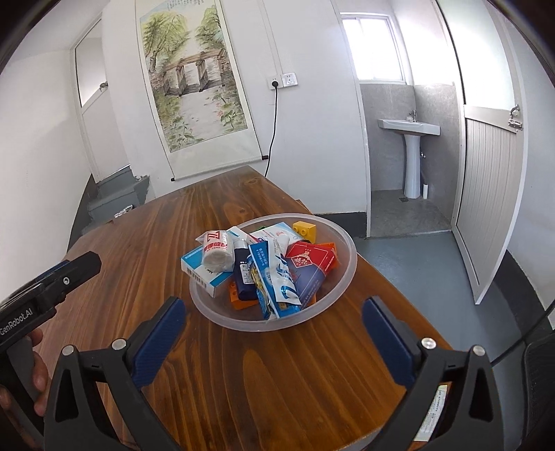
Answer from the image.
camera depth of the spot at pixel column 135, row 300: 324 millimeters
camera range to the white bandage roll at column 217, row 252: 243 millimeters
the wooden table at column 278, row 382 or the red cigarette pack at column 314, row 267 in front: The wooden table
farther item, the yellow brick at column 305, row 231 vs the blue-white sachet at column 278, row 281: The yellow brick
